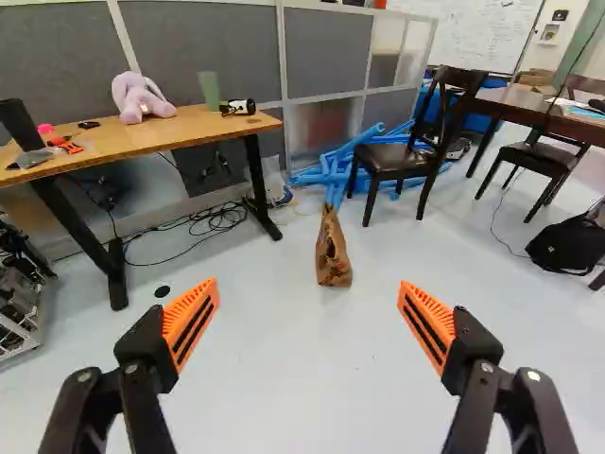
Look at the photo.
* **distance camera to the brown paper bag at column 333, row 262 (m):** 1.1
* **the point at column 471, row 49-the floor at column 294, row 370 closer to camera:** floor at column 294, row 370
* **estimated 3D distance, the dark chair at column 392, row 159 to the wood-topped table at column 206, row 126 (m):** 1.1
* **depth to the wood-topped table at column 206, row 126 (m):** 1.0
* **more distant of the dark chair at column 392, row 159 / the lilac plush toy at column 143, row 100:** dark chair
* **range to the dark table at column 515, row 103 (m):** 1.1
* **estimated depth of the point at column 304, row 246 (m):** 1.4
